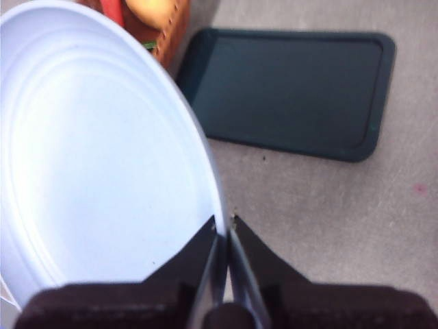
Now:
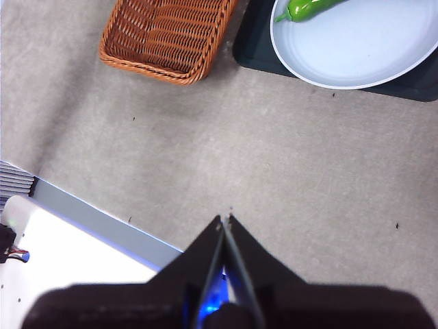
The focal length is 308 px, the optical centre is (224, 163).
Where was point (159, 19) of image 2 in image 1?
hidden
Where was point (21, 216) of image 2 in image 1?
out of view
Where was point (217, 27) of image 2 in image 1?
hidden
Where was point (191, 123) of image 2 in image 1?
hidden
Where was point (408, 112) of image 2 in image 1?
[337, 173]
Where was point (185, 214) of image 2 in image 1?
hidden
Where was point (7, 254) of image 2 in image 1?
out of view
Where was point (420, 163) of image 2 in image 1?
[355, 227]
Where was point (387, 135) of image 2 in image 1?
[318, 198]
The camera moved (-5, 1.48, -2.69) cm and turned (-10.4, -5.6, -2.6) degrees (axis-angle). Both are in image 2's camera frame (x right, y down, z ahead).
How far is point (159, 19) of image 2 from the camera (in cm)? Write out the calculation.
In image 1: hidden, so can't triangulate
Depth ≈ 50.1 cm
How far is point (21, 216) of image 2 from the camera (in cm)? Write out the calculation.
In image 1: out of view, so can't triangulate
Depth ≈ 55.7 cm
